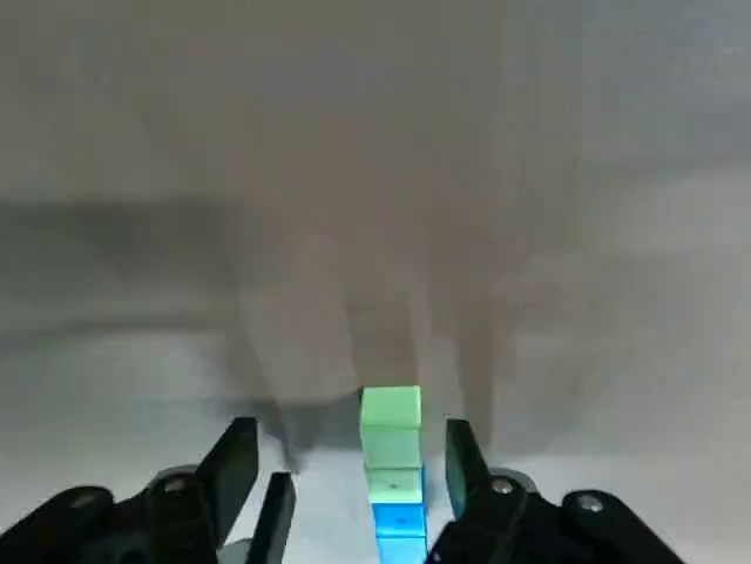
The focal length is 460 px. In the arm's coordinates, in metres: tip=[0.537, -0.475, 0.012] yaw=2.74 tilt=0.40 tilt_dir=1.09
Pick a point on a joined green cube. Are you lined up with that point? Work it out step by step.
Joined green cube: at (390, 429)
Going straight down, the gripper lands at: (356, 412)
Offset right in the picture ≈ 0.013 m
Offset up in the picture ≈ 0.012 m (measured in the arm's xy plane; from this camera angle, the point appears below the landing spot)
Picture right, in the arm's axes = (cos(yaw), sin(yaw)) = (cos(2.74), sin(2.74)) = (-0.920, 0.391)
Picture up, in the arm's axes = (-sin(yaw), cos(yaw)) = (-0.391, -0.920)
Move = offset right × picture right + offset up × picture up = 0.013 × (-0.920, 0.391) + 0.012 × (-0.391, -0.920) = (-0.017, -0.006) m
New position = tip + move = (0.537, -0.475) + (-0.017, -0.006) = (0.520, -0.481) m
Distance to move = √((-0.017)² + (-0.006)²) = 0.018 m
Lined up (within 0.02 m)? 0.018 < 0.02, so yes
